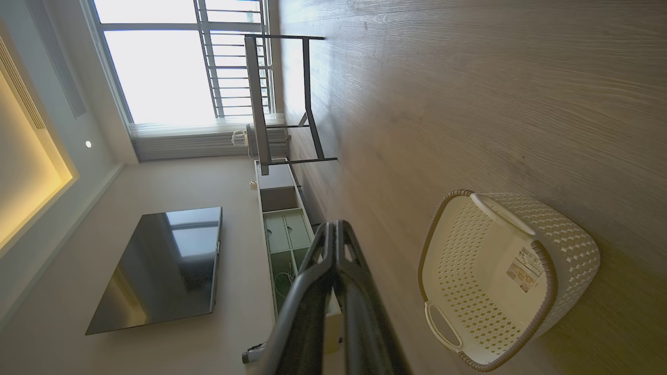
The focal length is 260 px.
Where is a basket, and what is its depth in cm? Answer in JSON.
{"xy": [510, 259], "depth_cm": 50.1}
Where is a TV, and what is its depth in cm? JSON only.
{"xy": [160, 287], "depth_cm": 172.6}
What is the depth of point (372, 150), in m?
1.11
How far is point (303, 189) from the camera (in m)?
2.85
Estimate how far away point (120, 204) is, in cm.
258.8
